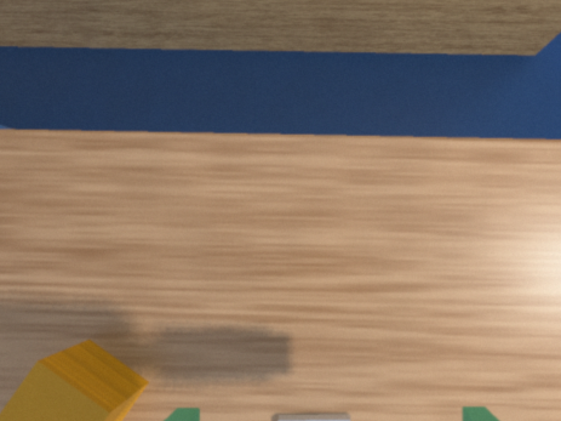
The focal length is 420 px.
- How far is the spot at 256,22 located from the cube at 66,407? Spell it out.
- Seventy-three centimetres.
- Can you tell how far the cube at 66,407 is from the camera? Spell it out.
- Twenty-four centimetres.
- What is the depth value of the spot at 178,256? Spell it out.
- Twenty-eight centimetres.
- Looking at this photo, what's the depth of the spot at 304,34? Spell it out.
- Eighty-four centimetres.
